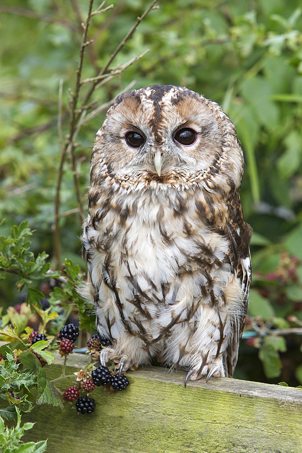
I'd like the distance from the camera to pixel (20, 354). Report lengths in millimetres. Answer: 694 millimeters, roughly.
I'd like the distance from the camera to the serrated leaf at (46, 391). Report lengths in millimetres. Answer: 697 millimeters, roughly.
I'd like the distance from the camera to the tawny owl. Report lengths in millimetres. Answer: 776 millimeters, roughly.
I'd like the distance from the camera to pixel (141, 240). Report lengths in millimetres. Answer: 779 millimeters, roughly.
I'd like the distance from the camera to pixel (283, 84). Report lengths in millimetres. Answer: 1105 millimeters, roughly.
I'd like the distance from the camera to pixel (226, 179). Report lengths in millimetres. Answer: 804 millimeters, roughly.
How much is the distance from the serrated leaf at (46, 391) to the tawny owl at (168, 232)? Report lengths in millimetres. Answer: Estimated: 209 millimeters.
